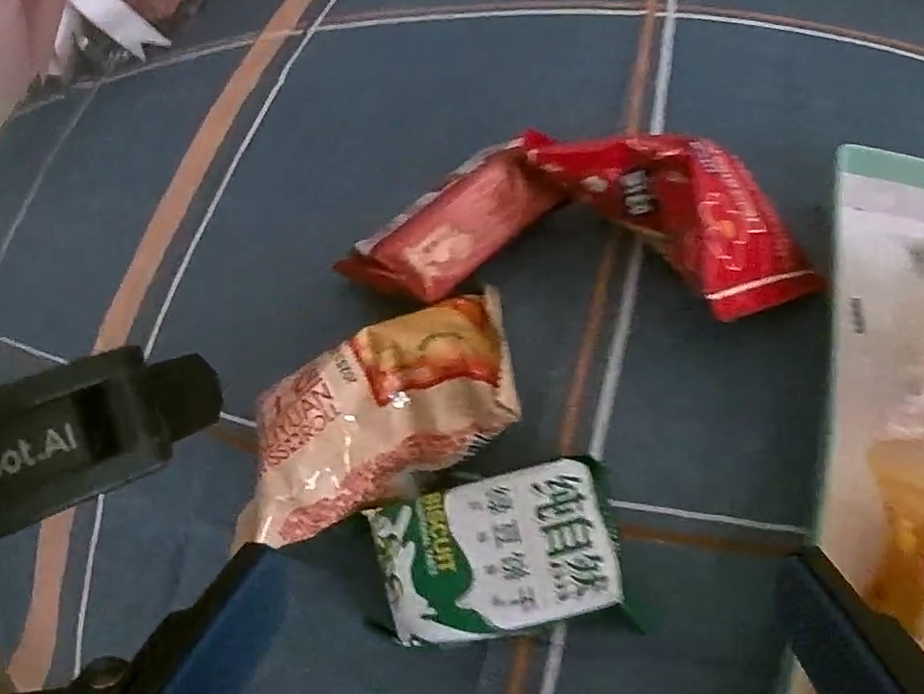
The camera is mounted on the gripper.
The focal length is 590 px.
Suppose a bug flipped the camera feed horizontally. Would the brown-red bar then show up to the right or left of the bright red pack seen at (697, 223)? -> right
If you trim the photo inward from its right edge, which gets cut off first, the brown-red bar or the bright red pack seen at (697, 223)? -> the bright red pack
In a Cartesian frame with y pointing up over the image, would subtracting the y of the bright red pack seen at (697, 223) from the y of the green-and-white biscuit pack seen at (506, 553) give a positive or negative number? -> negative
